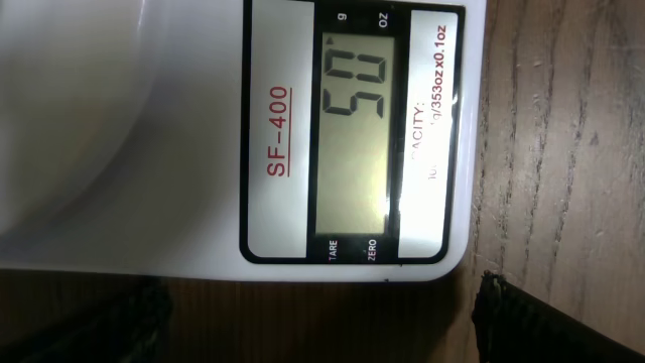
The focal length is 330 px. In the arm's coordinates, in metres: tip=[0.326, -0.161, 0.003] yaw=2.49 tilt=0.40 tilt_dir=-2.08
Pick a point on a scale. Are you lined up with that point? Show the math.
Scale: at (287, 176)
Going straight down, the gripper lands at: (322, 286)
Offset right in the picture ≈ -0.009 m
Offset up in the picture ≈ 0.036 m
Picture right, in the arm's axes = (cos(yaw), sin(yaw)) = (cos(2.49), sin(2.49)) = (-0.795, 0.606)
Picture up, in the arm's axes = (-sin(yaw), cos(yaw)) = (-0.606, -0.795)
Move = offset right × picture right + offset up × picture up = -0.009 × (-0.795, 0.606) + 0.036 × (-0.606, -0.795) = (-0.015, -0.034) m
Goal = tip + move = (0.326, -0.161) + (-0.015, -0.034) = (0.311, -0.195) m
Length of the move = √((-0.015)² + (-0.034)²) = 0.037 m
Lined up (within 0.02 m)? 0.037 ≥ 0.02, so no
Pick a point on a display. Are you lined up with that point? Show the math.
Display: at (353, 203)
Going straight down, the gripper lands at: (322, 286)
Offset right in the picture ≈ 0.009 m
Offset up in the picture ≈ 0.028 m
Picture right, in the arm's axes = (cos(yaw), sin(yaw)) = (cos(2.49), sin(2.49)) = (-0.795, 0.606)
Picture up, in the arm's axes = (-sin(yaw), cos(yaw)) = (-0.606, -0.795)
Move = offset right × picture right + offset up × picture up = 0.009 × (-0.795, 0.606) + 0.028 × (-0.606, -0.795) = (-0.024, -0.017) m
Goal = tip + move = (0.326, -0.161) + (-0.024, -0.017) = (0.302, -0.178) m
Length of the move = √((-0.024)² + (-0.017)²) = 0.029 m
Lined up (within 0.02 m)? 0.029 ≥ 0.02, so no
